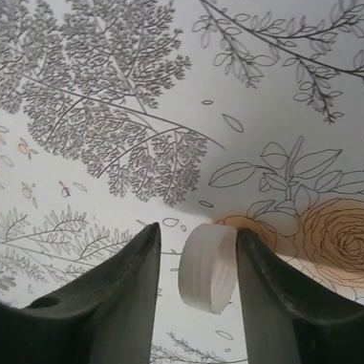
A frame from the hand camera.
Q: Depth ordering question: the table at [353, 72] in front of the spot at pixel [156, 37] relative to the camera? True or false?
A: true
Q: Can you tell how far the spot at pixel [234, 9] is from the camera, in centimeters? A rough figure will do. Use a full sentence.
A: The spot at pixel [234, 9] sits 11 centimeters from the camera.
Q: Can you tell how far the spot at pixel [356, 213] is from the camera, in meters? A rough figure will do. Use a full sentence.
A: From the lens, the spot at pixel [356, 213] is about 0.12 meters away.
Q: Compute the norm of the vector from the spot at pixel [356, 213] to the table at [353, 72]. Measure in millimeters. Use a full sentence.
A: Going straight from the spot at pixel [356, 213] to the table at [353, 72] covers 46 millimeters.
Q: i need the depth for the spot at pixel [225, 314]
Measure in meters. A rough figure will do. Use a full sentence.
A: The spot at pixel [225, 314] is at a depth of 0.18 meters.
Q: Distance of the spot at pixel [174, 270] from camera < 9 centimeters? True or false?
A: false
